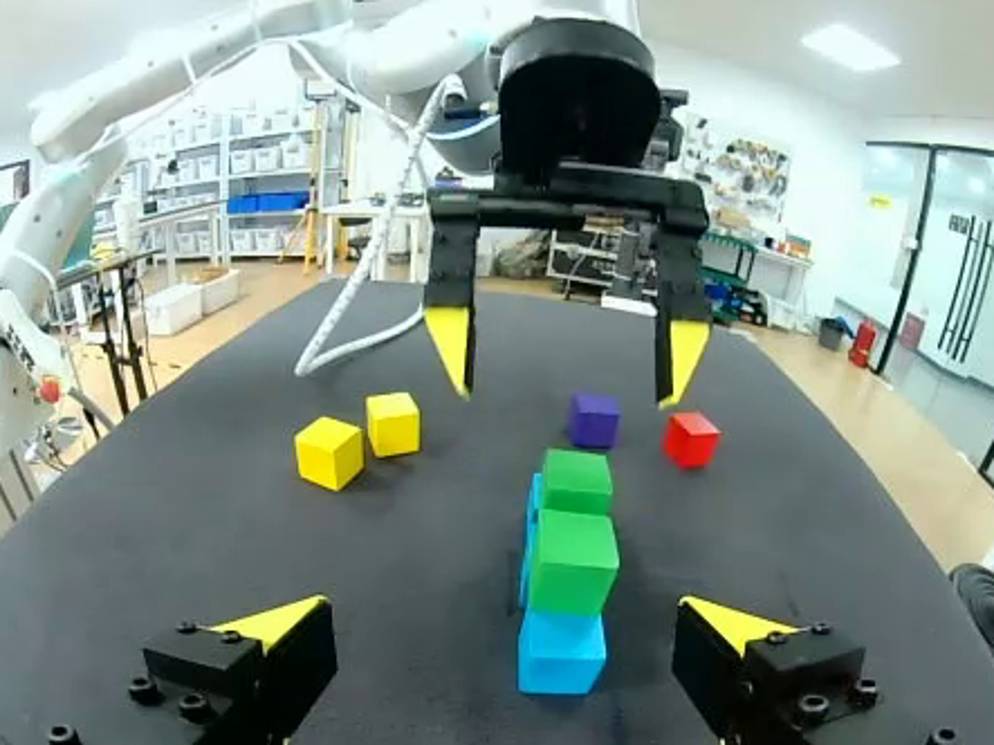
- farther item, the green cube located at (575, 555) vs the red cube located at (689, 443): The red cube.
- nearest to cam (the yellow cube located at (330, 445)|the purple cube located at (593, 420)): The yellow cube.
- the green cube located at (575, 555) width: 3.1 centimetres.
